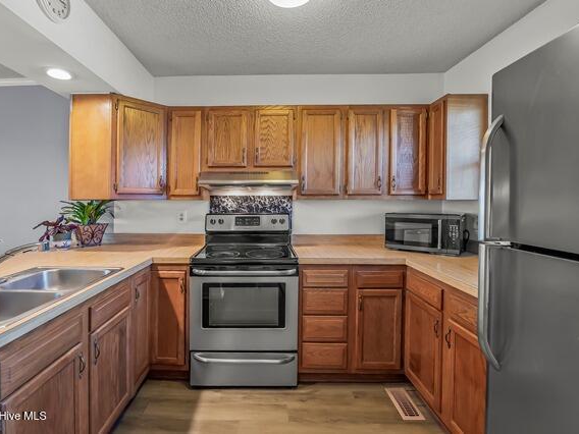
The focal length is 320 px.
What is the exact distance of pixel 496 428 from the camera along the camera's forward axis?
3.39ft

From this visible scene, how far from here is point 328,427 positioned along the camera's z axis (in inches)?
73.7

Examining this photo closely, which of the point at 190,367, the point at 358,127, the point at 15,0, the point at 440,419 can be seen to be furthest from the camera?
the point at 358,127

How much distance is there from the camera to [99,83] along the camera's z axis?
85.3 inches

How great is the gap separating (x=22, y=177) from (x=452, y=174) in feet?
12.8

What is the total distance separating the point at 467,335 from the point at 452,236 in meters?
0.98

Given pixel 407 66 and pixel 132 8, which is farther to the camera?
pixel 407 66

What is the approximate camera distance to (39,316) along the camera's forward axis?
1080 mm

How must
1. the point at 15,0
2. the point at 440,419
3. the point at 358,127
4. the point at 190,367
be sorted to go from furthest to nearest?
the point at 358,127
the point at 190,367
the point at 440,419
the point at 15,0

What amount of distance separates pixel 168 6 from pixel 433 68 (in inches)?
86.5

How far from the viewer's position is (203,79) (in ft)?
9.62

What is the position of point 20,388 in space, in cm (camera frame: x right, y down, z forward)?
(-87, 56, 102)

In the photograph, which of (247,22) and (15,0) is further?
(247,22)

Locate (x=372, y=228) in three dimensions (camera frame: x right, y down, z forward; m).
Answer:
(0.77, 0.11, 2.98)

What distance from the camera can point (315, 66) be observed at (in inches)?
108

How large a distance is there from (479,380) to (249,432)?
1.24 meters

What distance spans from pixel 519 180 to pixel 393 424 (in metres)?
1.66

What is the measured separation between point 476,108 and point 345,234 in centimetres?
141

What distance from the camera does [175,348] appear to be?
2.26m

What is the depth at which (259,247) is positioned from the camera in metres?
2.74

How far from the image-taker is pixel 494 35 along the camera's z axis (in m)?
2.29

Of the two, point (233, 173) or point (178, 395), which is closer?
point (178, 395)

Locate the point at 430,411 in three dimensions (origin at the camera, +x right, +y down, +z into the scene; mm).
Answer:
(885, 1220, 2033)
